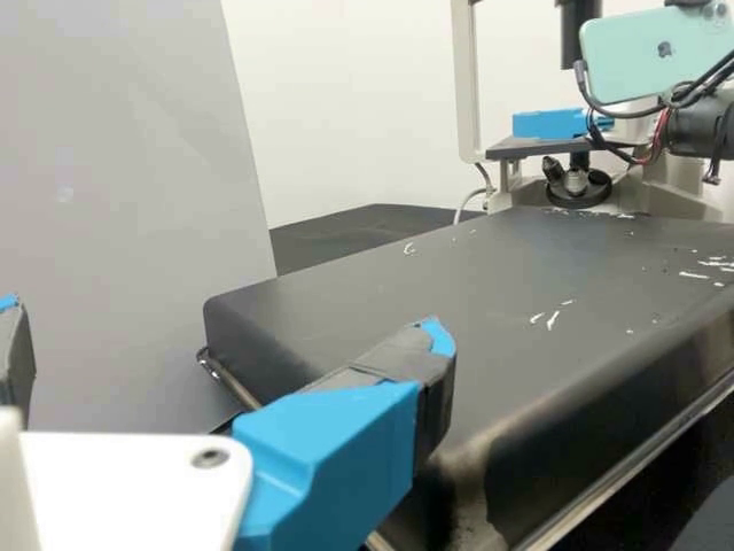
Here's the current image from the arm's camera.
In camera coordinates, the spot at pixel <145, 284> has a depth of 34.3cm.
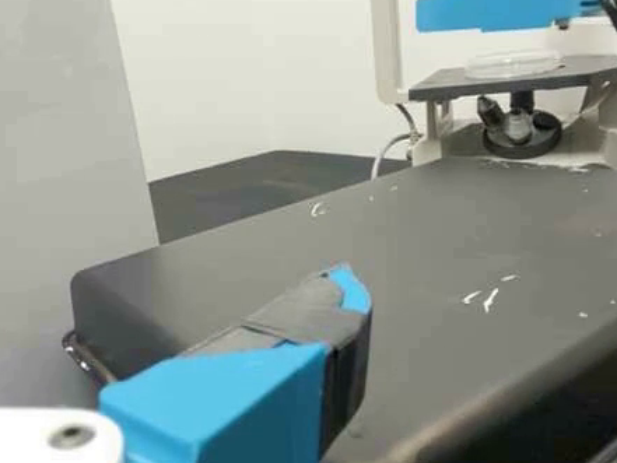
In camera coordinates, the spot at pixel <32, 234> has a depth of 34.8cm.
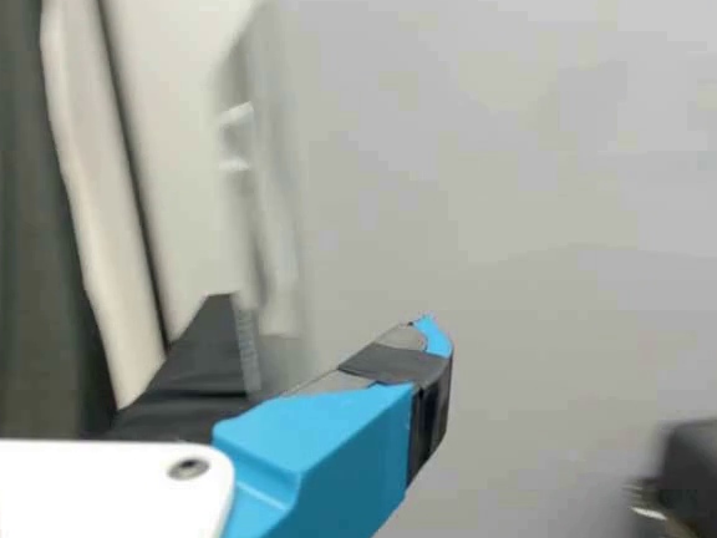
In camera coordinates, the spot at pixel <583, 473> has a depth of 28.1cm.
